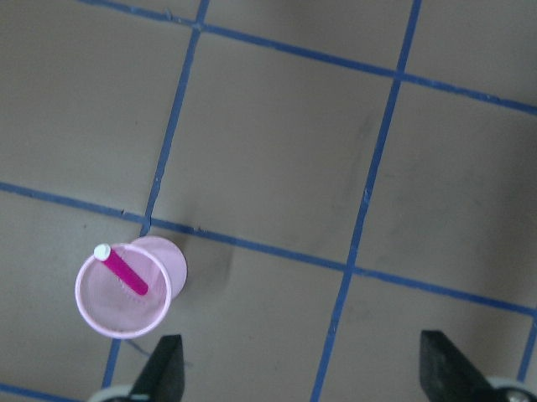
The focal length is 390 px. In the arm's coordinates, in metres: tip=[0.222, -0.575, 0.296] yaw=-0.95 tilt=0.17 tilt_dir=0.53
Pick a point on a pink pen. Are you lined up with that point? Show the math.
Pink pen: at (103, 251)
Spot straight below the gripper: (278, 264)
Offset right in the picture: about -0.157 m
Offset up in the picture: about 0.026 m
Picture right, in the arm's axes = (cos(yaw), sin(yaw)) = (cos(-0.95), sin(-0.95)) = (0.582, -0.813)
Picture up, in the arm's axes = (-sin(yaw), cos(yaw)) = (0.813, 0.582)
Move = offset right * picture right + offset up * picture up = -0.157 * (0.582, -0.813) + 0.026 * (0.813, 0.582) = (-0.070, 0.143) m
Goal = tip + move = (0.222, -0.575) + (-0.070, 0.143) = (0.152, -0.432) m
Length of the move = sqrt((-0.070)^2 + 0.143^2) = 0.159 m
Lined up (within 0.02 m)? 0.159 >= 0.02, so no
